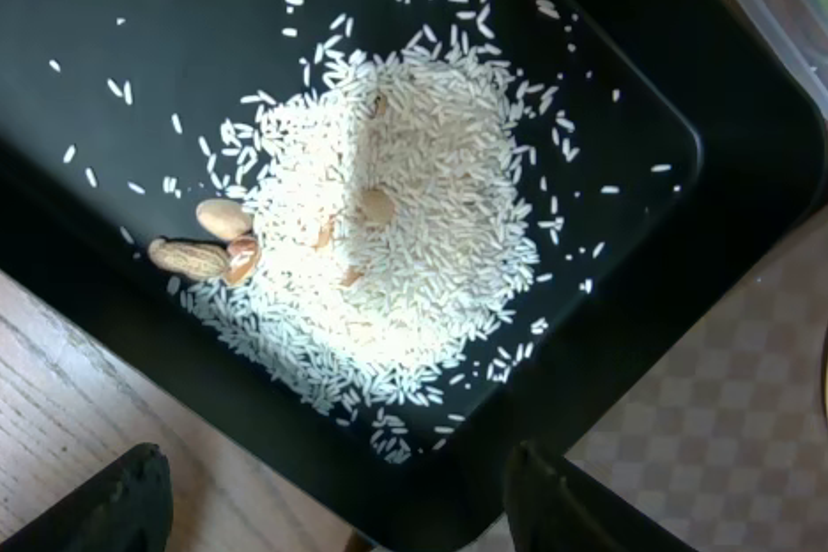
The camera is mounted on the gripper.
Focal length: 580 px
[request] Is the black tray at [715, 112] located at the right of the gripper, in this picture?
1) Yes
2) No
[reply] 1
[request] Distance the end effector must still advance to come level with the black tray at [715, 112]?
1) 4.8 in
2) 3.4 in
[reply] 1
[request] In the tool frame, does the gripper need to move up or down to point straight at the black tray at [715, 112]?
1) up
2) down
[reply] 1
